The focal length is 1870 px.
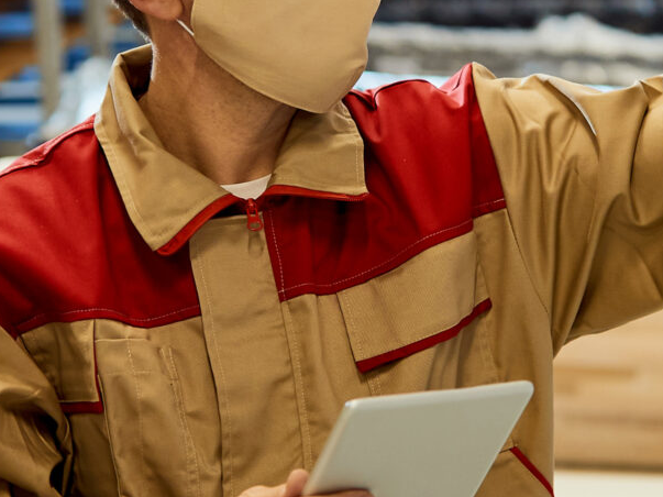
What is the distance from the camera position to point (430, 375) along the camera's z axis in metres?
1.86

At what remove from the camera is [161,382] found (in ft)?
5.78

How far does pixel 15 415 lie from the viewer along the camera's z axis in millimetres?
1735

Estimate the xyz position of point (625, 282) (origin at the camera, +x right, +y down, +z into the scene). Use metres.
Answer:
(0.31, 0.04, 1.97)

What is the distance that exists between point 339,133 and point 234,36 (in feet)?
0.46

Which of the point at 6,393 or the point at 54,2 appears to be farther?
the point at 54,2

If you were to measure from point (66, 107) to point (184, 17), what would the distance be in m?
4.59

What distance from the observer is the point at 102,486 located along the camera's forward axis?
1834mm

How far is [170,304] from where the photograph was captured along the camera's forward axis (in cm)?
177

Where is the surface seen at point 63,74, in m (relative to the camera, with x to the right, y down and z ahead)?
(-1.01, -0.66, 7.13)

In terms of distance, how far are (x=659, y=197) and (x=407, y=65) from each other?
13.1 feet

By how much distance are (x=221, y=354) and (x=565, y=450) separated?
2558 millimetres

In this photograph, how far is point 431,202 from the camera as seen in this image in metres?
1.87

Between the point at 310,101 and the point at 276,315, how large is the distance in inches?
9.1

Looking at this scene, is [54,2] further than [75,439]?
Yes

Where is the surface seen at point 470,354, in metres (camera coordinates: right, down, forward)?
(0.14, 0.11, 1.92)

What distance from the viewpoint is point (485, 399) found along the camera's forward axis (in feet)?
4.85

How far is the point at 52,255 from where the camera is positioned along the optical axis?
5.81 ft

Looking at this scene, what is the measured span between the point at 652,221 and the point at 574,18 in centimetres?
426

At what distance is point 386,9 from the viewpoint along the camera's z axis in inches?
245
